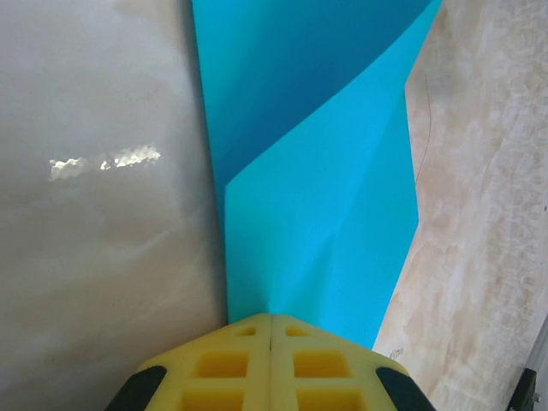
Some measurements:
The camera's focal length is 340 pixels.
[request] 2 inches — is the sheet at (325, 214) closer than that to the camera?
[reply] No.
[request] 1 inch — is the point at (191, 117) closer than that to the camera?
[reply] No.
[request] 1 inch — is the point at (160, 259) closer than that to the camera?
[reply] No.
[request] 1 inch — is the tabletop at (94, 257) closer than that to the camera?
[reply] No.
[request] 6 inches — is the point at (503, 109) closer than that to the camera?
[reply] No.
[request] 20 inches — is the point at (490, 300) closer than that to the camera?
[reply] Yes.
